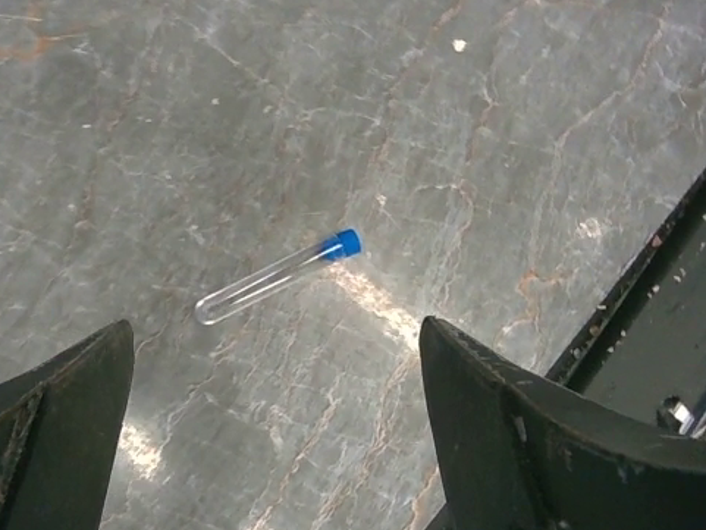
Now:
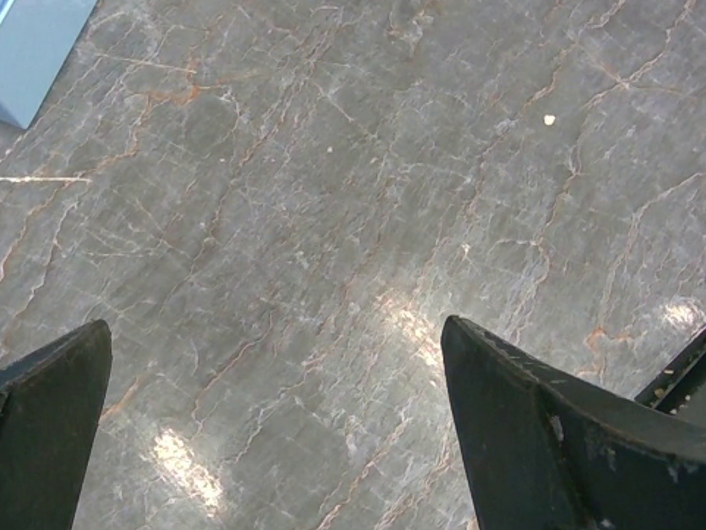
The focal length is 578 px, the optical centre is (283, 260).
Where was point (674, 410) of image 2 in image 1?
[611, 349]
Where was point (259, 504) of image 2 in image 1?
[179, 521]
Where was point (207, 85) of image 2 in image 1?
[57, 35]
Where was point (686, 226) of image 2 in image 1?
[609, 151]
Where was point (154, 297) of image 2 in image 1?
[24, 301]
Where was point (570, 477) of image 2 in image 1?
on the gripper
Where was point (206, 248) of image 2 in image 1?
[79, 235]
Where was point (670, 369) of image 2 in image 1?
[603, 304]
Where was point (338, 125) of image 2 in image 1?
[221, 71]
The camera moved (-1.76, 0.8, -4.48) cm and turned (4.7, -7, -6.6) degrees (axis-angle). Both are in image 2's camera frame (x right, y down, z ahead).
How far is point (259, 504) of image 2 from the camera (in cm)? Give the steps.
Match in image 1: (179, 521)
Lens distortion: small
Corrected for the turn = (179, 521) rotated by (-4.7, 7, 6.6) degrees = (215, 565)
Shift in y = 565 - 504 = 61 px
Pixels from centre = 565 - 260 = 305 px
Depth = (focal length * move down - pixels from centre * move ahead) / shift = (578 * 0.8 - 305 * (-4.48)) / 61 = (462.4 - (-1366.4)) / 61 = 1828.8 / 61 = 30.0 cm
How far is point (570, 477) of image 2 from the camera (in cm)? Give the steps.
Match in image 1: it moves with the camera, so can't triangulate
Depth by eye ≈ 8.4 cm
